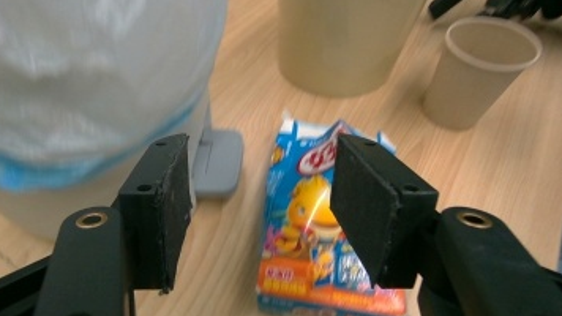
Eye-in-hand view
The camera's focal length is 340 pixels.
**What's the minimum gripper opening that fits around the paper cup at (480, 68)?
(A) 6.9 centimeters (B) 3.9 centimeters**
A

